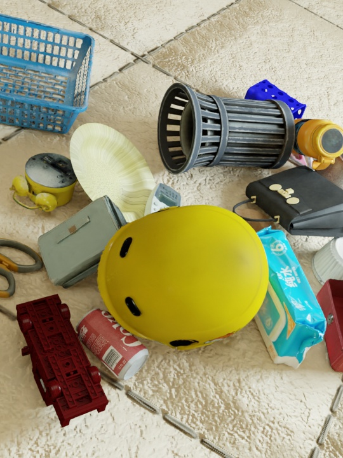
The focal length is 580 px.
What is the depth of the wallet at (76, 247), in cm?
85.9
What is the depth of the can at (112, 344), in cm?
79.1
